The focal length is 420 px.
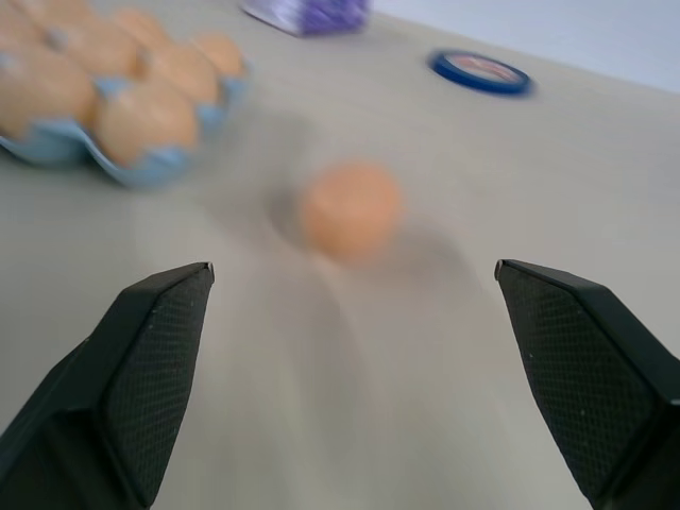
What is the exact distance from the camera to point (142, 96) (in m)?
0.179

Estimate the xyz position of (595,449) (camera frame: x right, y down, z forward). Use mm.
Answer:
(42, 32, 67)

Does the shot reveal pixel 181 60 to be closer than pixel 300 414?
No

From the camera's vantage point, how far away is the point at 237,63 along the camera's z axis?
0.798 feet

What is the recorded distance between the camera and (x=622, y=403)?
0.062m

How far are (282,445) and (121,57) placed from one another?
0.197 meters

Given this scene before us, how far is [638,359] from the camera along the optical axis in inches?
2.40

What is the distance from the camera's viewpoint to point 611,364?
0.209 feet

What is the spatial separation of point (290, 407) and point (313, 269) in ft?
0.199

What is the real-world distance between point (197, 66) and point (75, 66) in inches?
2.12

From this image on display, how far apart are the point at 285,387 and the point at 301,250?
0.065 m

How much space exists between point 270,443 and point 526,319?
0.243 feet

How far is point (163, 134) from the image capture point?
0.594 ft

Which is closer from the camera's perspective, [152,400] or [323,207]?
[152,400]

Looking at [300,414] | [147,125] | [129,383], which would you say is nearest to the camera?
[129,383]

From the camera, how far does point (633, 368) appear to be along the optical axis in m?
0.060

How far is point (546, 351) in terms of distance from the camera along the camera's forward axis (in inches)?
3.19

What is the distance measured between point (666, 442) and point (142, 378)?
3.00 inches

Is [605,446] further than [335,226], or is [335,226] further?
[335,226]

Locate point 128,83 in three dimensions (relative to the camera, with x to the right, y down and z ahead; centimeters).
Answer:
(-9.0, -7.5, 18.2)

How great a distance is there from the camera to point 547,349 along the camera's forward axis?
0.081 metres

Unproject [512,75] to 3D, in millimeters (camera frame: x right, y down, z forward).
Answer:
(196, -195, 454)

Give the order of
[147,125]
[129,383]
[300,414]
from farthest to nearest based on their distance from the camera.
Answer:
[147,125] → [300,414] → [129,383]
